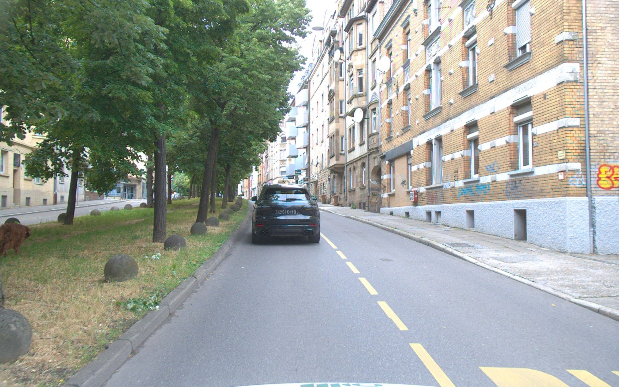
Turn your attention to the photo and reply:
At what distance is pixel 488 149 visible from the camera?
17.7 metres

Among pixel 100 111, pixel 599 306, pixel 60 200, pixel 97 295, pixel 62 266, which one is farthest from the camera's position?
pixel 60 200

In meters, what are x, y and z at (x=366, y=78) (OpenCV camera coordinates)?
(3.68, -7.62, 37.17)

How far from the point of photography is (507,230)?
53.0 ft

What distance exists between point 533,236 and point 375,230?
7.26 m

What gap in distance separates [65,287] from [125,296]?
1.25 meters

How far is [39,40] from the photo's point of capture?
28.5 ft

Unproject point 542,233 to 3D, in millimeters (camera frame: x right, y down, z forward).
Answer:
(6206, 1130, 14158)

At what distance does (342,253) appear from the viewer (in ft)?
41.6

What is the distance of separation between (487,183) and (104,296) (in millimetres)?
14006

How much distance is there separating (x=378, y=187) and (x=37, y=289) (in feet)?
98.5

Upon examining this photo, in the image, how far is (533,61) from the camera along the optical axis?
1475 centimetres

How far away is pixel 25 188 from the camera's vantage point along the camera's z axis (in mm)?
38964

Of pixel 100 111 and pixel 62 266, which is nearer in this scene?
pixel 62 266

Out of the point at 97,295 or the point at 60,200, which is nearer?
the point at 97,295

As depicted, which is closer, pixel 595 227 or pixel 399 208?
pixel 595 227

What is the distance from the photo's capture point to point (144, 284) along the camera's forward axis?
7.44m

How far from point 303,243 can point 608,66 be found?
9.15 metres

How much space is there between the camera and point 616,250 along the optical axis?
13022mm

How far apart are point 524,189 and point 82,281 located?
484 inches

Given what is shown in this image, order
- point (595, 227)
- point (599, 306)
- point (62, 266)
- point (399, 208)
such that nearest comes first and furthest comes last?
point (599, 306) < point (62, 266) < point (595, 227) < point (399, 208)

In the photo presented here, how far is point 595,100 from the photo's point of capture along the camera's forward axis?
521 inches

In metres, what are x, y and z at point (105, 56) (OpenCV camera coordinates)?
(-4.42, -2.69, 11.01)
